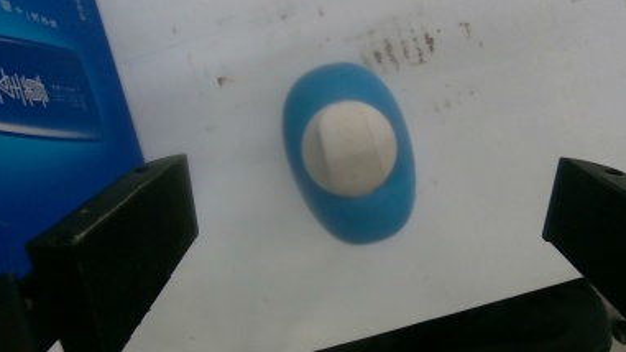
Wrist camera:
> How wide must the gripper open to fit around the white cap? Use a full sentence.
Edge to edge, the white cap spans 1.2in.
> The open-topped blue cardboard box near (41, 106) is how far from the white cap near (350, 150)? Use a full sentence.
The distance of the white cap from the open-topped blue cardboard box is about 8.1in.
